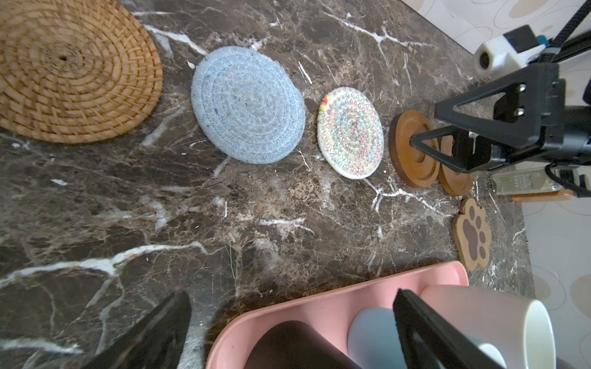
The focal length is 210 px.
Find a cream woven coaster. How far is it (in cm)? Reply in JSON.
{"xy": [350, 132], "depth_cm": 24.8}
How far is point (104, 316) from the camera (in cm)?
13.2
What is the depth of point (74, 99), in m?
0.13
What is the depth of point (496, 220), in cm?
43.6
